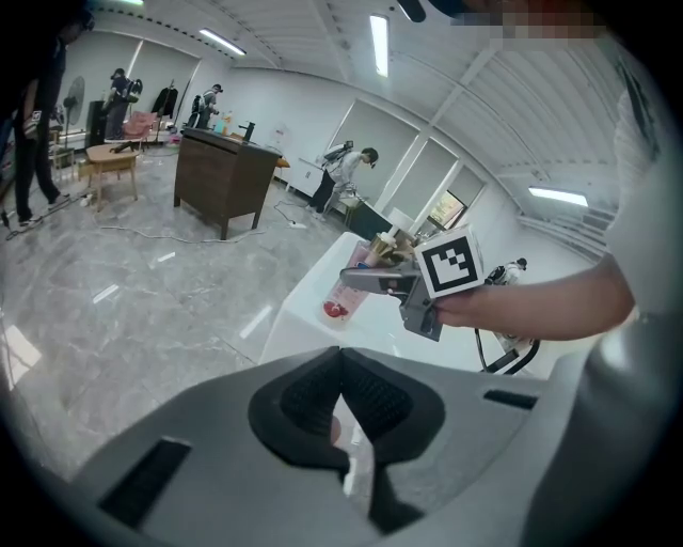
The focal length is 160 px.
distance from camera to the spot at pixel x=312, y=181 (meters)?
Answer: 3.154 meters
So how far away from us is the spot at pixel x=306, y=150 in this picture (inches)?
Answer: 128.5 inches
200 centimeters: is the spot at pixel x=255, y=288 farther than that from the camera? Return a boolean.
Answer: false
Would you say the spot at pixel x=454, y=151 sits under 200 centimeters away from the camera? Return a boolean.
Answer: false
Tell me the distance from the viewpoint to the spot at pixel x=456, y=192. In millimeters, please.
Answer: 3132 millimeters
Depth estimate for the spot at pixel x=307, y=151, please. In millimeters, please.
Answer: 3275 millimeters
